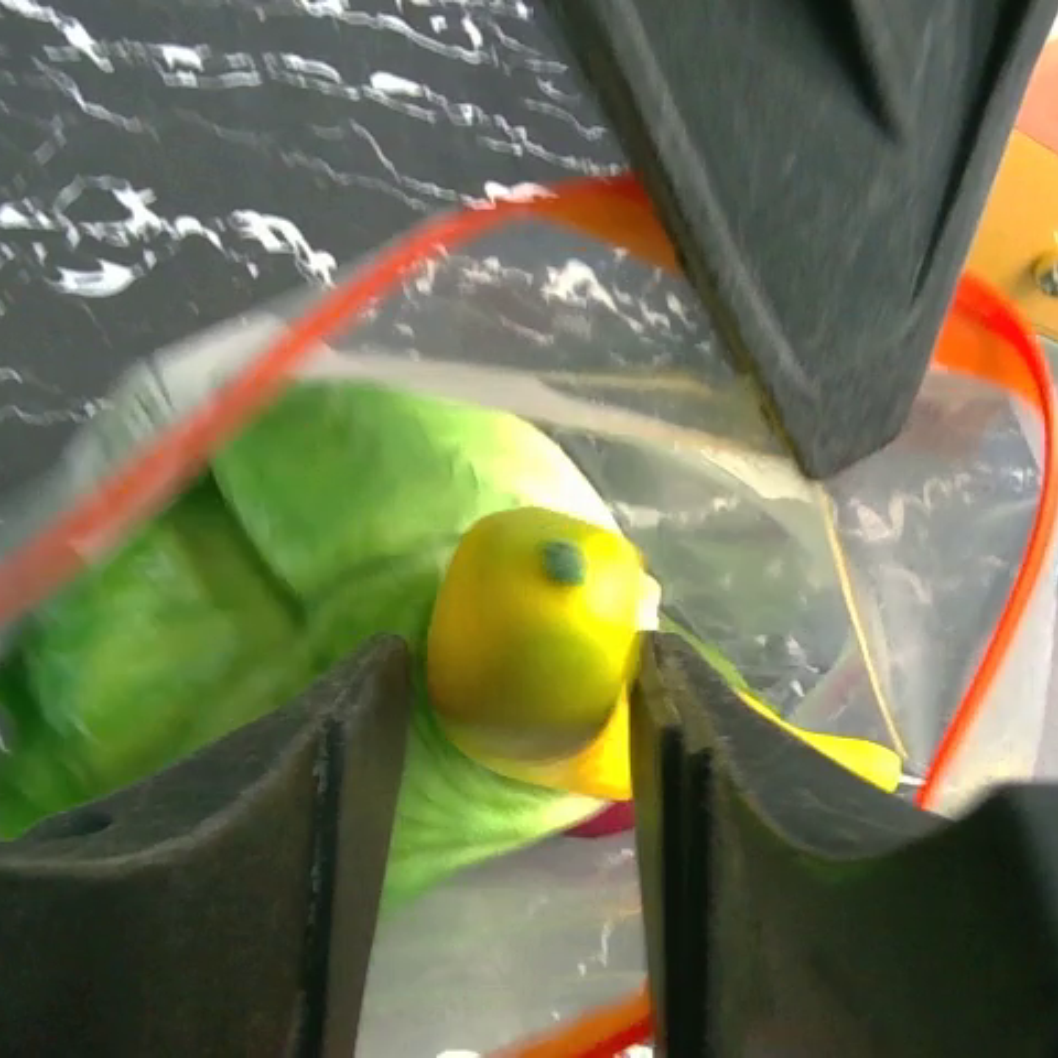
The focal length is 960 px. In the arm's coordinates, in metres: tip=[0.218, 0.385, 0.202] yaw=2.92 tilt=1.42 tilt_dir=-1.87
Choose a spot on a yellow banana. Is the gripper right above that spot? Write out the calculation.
Yellow banana: pixel (534, 638)
Spot straight below the gripper: (516, 648)
Gap right in the image ≈ -0.006 m
Gap up in the image ≈ -0.008 m
Image right, in the arm's axes = (cos(yaw), sin(yaw)) = (cos(2.92), sin(2.92)) = (-0.976, 0.220)
Image up, in the arm's axes = (-sin(yaw), cos(yaw)) = (-0.220, -0.976)
Move = gap right * image right + gap up * image up = -0.006 * (-0.976, 0.220) + (-0.008) * (-0.220, -0.976) = (0.008, 0.006) m
Goal = tip + move = (0.218, 0.385) + (0.008, 0.006) = (0.226, 0.391) m
Distance to move = sqrt(0.008^2 + 0.006^2) = 0.010 m
Lined up (within 0.02 m)? 0.010 < 0.02, so yes
